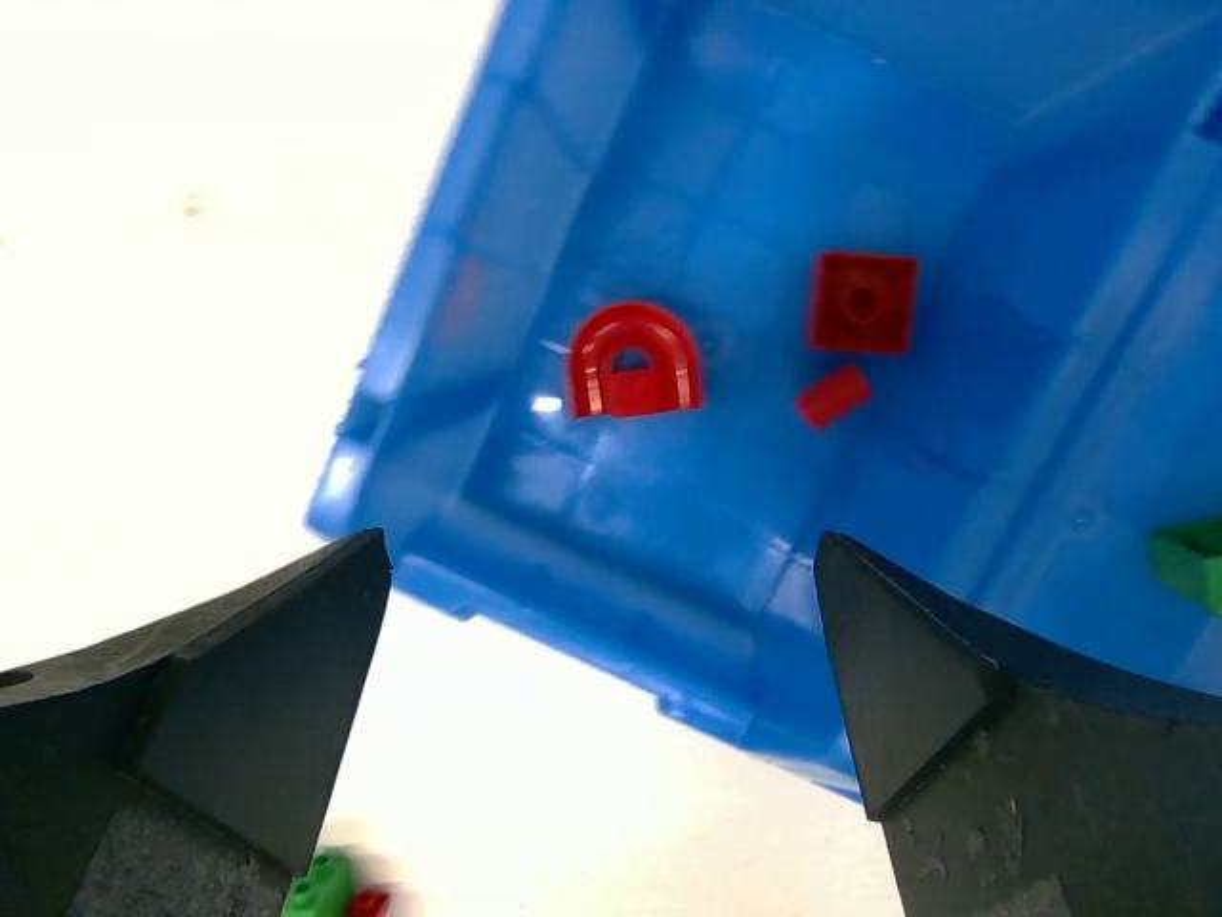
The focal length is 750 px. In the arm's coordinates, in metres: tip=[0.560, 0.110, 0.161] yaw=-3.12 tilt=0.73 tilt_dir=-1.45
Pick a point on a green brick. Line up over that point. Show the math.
Green brick: at (1194, 558)
Spot straight below the gripper: (648, 452)
Error right in the image ≈ 0.187 m
Error up in the image ≈ -0.031 m
Image right, in the arm's axes = (cos(yaw), sin(yaw)) = (cos(-3.12), sin(-3.12)) = (-1.000, -0.022)
Image up, in the arm's axes = (-sin(yaw), cos(yaw)) = (0.022, -1.000)
Move = error right × image right + error up × image up = 0.187 × (-1.000, -0.022) + (-0.031) × (0.022, -1.000) = (-0.188, 0.027) m
Goal = tip + move = (0.560, 0.110) + (-0.188, 0.027) = (0.372, 0.137) m
Length of the move = √((-0.188)² + 0.027²) = 0.190 m
Lined up already (within 0.02 m)? 0.190 ≥ 0.02, so no
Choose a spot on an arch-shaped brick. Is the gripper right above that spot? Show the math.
Arch-shaped brick: at (634, 362)
Spot straight below the gripper: (648, 452)
Error right in the image ≈ -0.004 m
Error up in the image ≈ 0.034 m
Image right, in the arm's axes = (cos(yaw), sin(yaw)) = (cos(-3.12), sin(-3.12)) = (-1.000, -0.022)
Image up, in the arm's axes = (-sin(yaw), cos(yaw)) = (0.022, -1.000)
Move = error right × image right + error up × image up = -0.004 × (-1.000, -0.022) + 0.034 × (0.022, -1.000) = (0.005, -0.034) m
Goal = tip + move = (0.560, 0.110) + (0.005, -0.034) = (0.565, 0.076) m
Length of the move = √(0.005² + (-0.034)²) = 0.034 m
Lined up (within 0.02 m)? 0.034 ≥ 0.02, so no
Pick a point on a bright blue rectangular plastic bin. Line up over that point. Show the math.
Bright blue rectangular plastic bin: at (556, 518)
Spot straight below the gripper: (648, 452)
Error right in the image ≈ -0.035 m
Error up in the image ≈ -0.026 m
Image right, in the arm's axes = (cos(yaw), sin(yaw)) = (cos(-3.12), sin(-3.12)) = (-1.000, -0.022)
Image up, in the arm's axes = (-sin(yaw), cos(yaw)) = (0.022, -1.000)
Move = error right × image right + error up × image up = -0.035 × (-1.000, -0.022) + (-0.026) × (0.022, -1.000) = (0.034, 0.027) m
Goal = tip + move = (0.560, 0.110) + (0.034, 0.027) = (0.594, 0.137) m
Length of the move = √(0.034² + 0.027²) = 0.043 m
Lined up already (within 0.02 m)? 0.043 ≥ 0.02, so no
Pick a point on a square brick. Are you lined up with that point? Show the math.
Square brick: at (860, 304)
Spot straight below the gripper: (648, 452)
Error right in the image ≈ 0.073 m
Error up in the image ≈ 0.053 m
Image right, in the arm's axes = (cos(yaw), sin(yaw)) = (cos(-3.12), sin(-3.12)) = (-1.000, -0.022)
Image up, in the arm's axes = (-sin(yaw), cos(yaw)) = (0.022, -1.000)
Move = error right × image right + error up × image up = 0.073 × (-1.000, -0.022) + 0.053 × (0.022, -1.000) = (-0.072, -0.055) m
Goal = tip + move = (0.560, 0.110) + (-0.072, -0.055) = (0.488, 0.055) m
Length of the move = √((-0.072)² + (-0.055)²) = 0.091 m
Lined up (within 0.02 m)? 0.091 ≥ 0.02, so no
